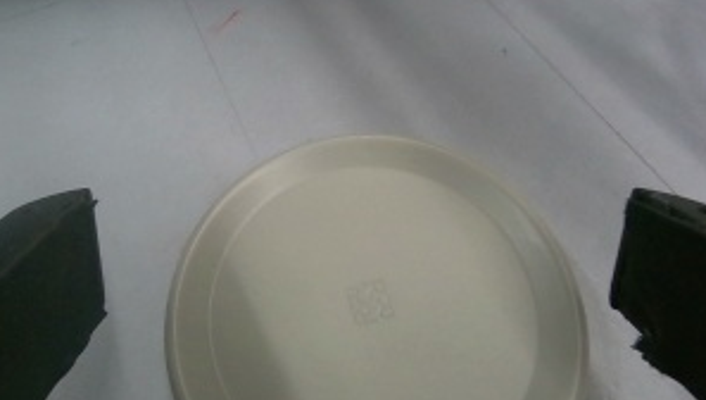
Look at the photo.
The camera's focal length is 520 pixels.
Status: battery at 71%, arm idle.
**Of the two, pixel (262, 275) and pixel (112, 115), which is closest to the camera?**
pixel (262, 275)

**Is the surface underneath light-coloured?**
Yes, it's pale.

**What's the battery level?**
71%

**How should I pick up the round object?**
Grip it by the rim.

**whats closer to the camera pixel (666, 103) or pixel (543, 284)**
pixel (543, 284)

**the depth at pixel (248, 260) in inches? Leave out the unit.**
4.2

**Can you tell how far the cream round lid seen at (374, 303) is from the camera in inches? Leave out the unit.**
4.0

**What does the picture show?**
A round cream dish with a raised rim lies on a pale, creased surface between two dark gripper fingers.

